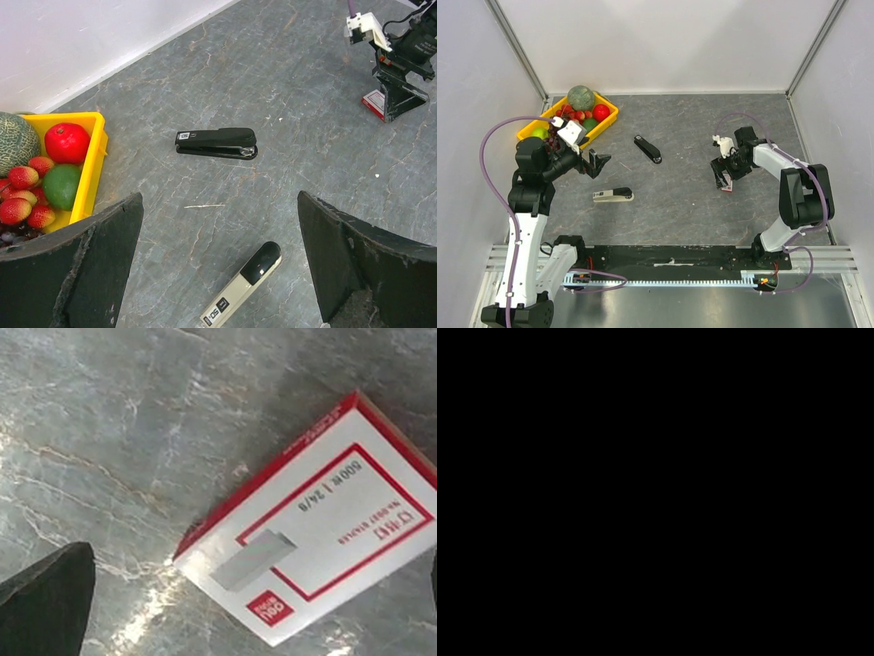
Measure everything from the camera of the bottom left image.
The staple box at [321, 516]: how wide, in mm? 41 millimetres
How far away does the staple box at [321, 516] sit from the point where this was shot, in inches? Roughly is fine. 6 inches
